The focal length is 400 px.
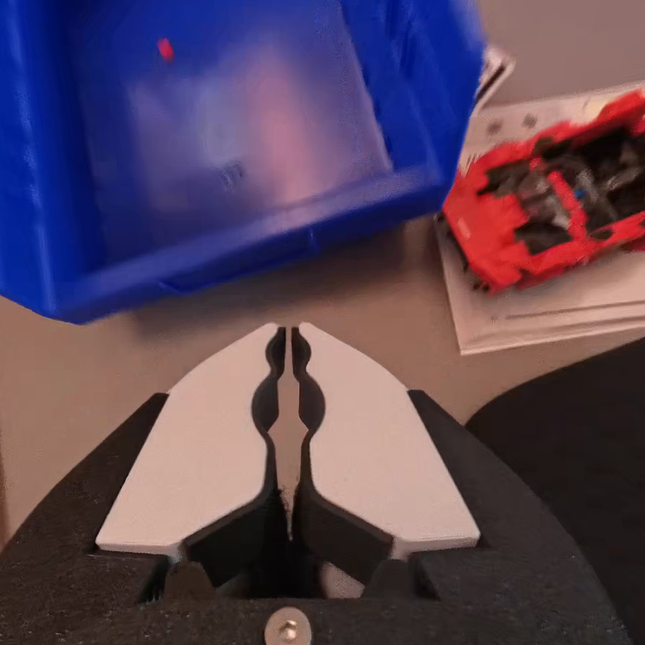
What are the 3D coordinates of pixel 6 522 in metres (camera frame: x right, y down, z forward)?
(-0.190, 0.121, 0.214)

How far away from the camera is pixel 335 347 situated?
113 mm

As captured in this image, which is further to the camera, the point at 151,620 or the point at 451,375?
the point at 451,375

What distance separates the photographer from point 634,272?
0.717 ft

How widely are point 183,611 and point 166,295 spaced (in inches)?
6.94

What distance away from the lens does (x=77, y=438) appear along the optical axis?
225 millimetres

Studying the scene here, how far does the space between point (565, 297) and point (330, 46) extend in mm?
204

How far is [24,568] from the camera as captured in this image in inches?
2.14

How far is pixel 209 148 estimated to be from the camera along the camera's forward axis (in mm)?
260

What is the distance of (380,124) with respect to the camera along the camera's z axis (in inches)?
9.71

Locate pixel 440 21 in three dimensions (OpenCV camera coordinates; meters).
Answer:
(0.040, -0.103, 0.154)

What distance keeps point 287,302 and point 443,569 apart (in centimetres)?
18.6

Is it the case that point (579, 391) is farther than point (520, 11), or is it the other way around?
point (520, 11)

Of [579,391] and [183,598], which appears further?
[579,391]

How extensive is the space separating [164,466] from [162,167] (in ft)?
0.780

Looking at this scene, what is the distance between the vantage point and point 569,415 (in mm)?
192

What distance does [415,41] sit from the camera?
0.178m
